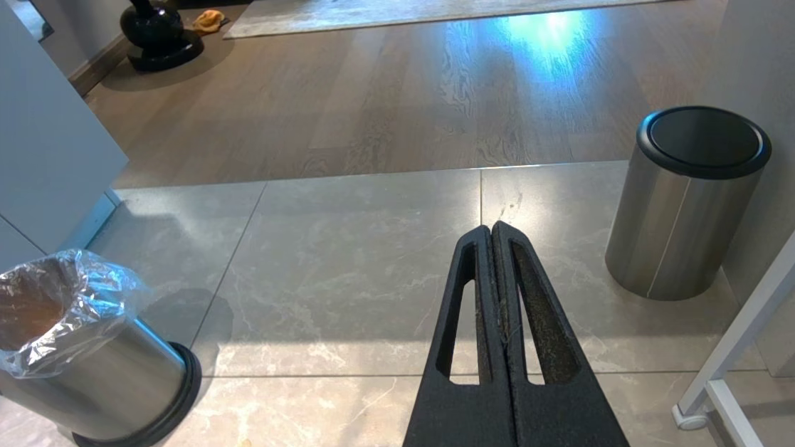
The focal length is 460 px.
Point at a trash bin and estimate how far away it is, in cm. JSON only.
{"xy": [701, 151], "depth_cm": 72.1}
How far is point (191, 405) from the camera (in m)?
0.83
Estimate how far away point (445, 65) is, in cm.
156.3
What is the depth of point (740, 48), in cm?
82.2
